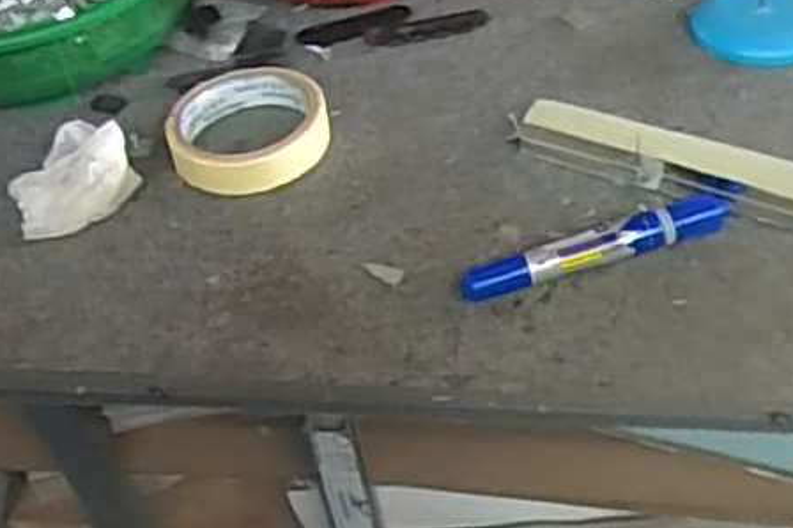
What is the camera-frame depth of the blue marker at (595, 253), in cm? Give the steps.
Edges: (457, 285), (730, 206)
True span parallel to the image plane ≈ 14.0 cm
Span in pixels = √((730 - 457)² + (285 - 206)²) = 284 px
Focal length ≈ 1060 px
Distance = focal length · true span / span in pixels = 1060 · 14.0 / 284 = 52.3 cm
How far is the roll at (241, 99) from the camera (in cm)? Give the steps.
Edges: (164, 131), (332, 131)
True span parallel to the image plane ≈ 9.9 cm
Span in pixels = 332 - 164 = 168 px
Distance = focal length · true span / span in pixels = 1060 · 9.9 / 168 = 62.5 cm
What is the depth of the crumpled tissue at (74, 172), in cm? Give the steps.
Edges: (9, 196), (127, 150)
True span parallel to the image plane ≈ 7.0 cm
Span in pixels = √((127 - 9)² + (196 - 150)²) = 127 px
Distance = focal length · true span / span in pixels = 1060 · 7.0 / 127 = 58.4 cm
